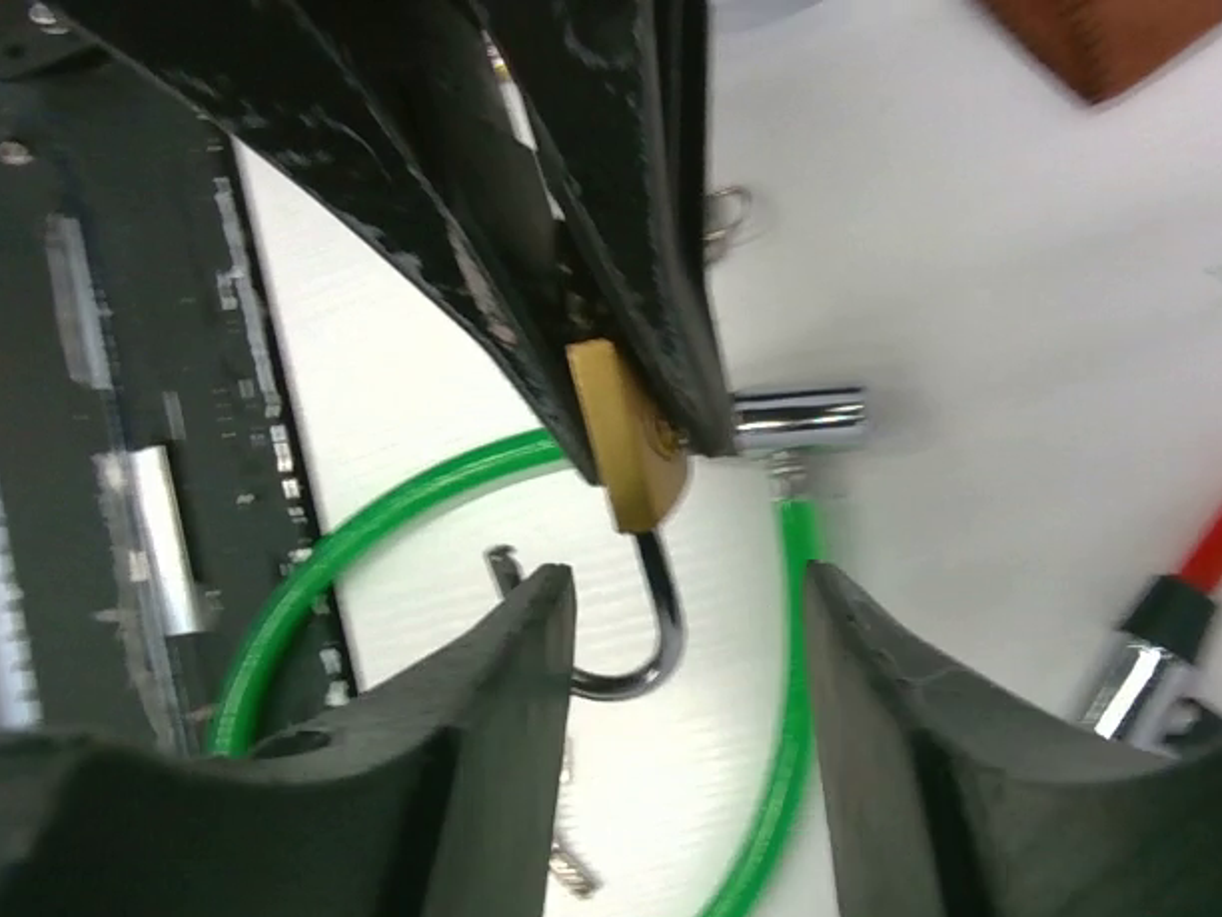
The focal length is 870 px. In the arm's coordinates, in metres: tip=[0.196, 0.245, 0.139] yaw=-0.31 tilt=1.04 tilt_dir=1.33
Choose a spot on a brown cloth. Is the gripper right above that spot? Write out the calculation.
Brown cloth: at (1105, 40)
Going straight down, the gripper lands at: (744, 592)
Error right in the image ~ 0.116 m
Error up in the image ~ 0.168 m
Image right, in the arm's axes = (cos(yaw), sin(yaw)) = (cos(-0.31), sin(-0.31)) = (0.952, -0.305)
Image up, in the arm's axes = (-sin(yaw), cos(yaw)) = (0.305, 0.952)
Move = error right * image right + error up * image up = 0.116 * (0.952, -0.305) + 0.168 * (0.305, 0.952) = (0.162, 0.125) m
Target = tip + move = (0.196, 0.245) + (0.162, 0.125) = (0.358, 0.370) m
Length of the move = sqrt(0.162**2 + 0.125**2) = 0.205 m
Lined up (within 0.02 m)? 0.205 >= 0.02, so no
